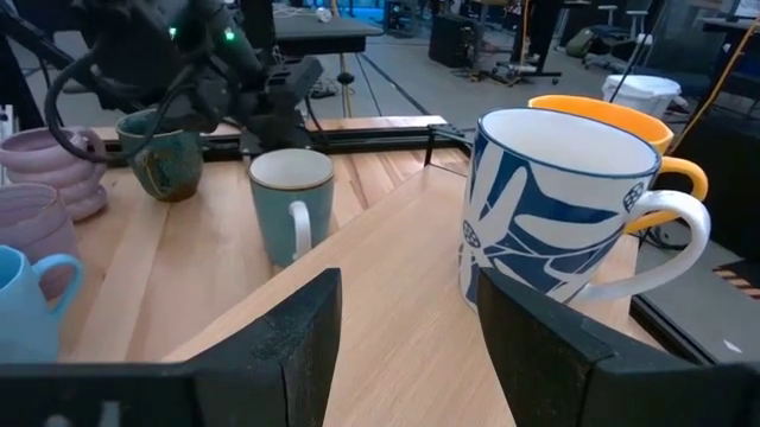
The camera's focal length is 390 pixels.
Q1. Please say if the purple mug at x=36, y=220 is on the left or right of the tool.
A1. left

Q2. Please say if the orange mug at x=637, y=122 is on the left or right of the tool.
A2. right

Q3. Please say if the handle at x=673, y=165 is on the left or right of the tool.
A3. right

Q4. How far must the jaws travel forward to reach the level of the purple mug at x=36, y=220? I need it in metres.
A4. 0.231 m

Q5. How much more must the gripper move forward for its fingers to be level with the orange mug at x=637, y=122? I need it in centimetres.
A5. 17.6 cm

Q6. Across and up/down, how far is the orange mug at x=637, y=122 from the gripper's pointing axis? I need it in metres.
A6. right: 0.170 m, then up: 0.023 m

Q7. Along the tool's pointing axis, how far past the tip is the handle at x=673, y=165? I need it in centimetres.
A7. 13.6 cm

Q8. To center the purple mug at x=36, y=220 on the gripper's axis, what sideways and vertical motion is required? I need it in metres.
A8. left: 0.326 m, then down: 0.071 m

